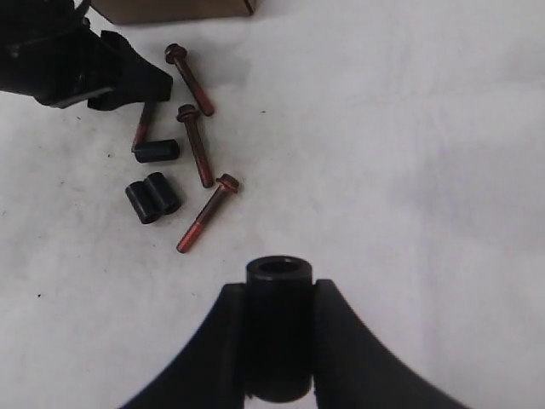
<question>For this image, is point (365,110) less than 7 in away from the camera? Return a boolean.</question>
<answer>false</answer>
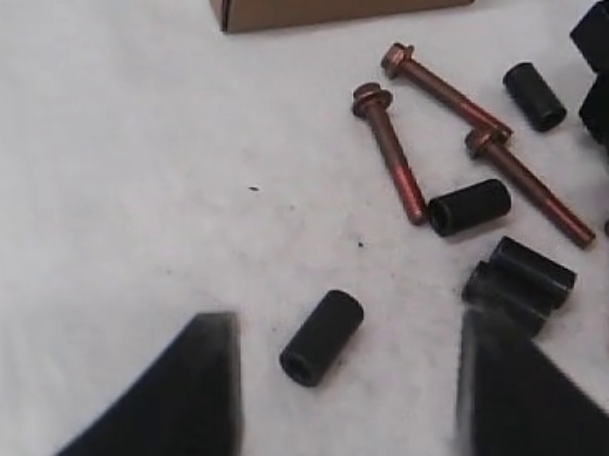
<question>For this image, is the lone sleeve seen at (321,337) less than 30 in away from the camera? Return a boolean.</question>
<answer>true</answer>
